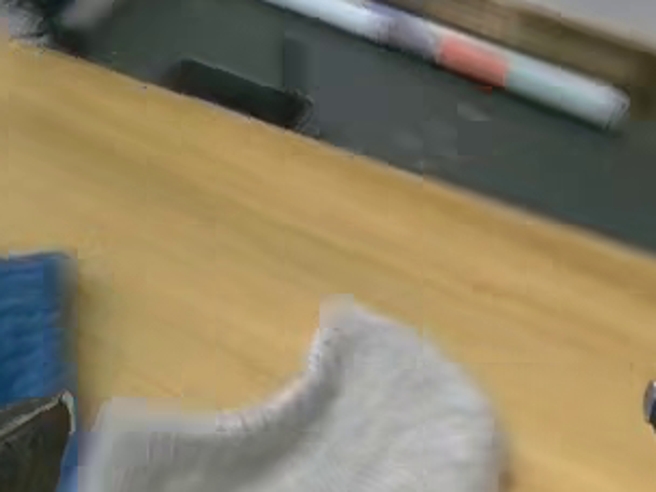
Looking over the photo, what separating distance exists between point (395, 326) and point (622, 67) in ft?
3.168

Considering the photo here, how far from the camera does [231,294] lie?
221 mm

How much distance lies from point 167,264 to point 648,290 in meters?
0.124

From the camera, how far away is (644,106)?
109.3 cm

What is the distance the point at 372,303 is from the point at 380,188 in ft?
0.118

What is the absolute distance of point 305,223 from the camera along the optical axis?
231 mm

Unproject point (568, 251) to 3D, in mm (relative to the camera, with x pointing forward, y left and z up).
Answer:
(218, -61, -2)

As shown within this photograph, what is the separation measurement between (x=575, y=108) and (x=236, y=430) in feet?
3.246

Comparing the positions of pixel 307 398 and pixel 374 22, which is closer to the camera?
pixel 307 398

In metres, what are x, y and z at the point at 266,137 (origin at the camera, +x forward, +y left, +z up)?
(0.249, 0.018, 0.031)

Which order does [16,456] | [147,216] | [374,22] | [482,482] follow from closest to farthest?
[16,456], [482,482], [147,216], [374,22]

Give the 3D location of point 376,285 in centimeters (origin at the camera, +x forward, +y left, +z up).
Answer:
(21.7, -1.2, -1.1)

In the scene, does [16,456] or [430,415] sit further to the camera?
[430,415]

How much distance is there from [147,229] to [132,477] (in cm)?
8.0

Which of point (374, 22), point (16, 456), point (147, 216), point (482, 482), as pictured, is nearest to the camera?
point (16, 456)

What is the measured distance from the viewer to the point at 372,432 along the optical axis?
0.180 meters

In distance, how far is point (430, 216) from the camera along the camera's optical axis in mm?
227

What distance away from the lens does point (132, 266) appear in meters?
0.229

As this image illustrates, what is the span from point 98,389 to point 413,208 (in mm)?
95

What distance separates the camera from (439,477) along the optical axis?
0.172m

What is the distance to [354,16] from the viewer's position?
3.774ft

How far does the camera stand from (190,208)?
23.9 cm
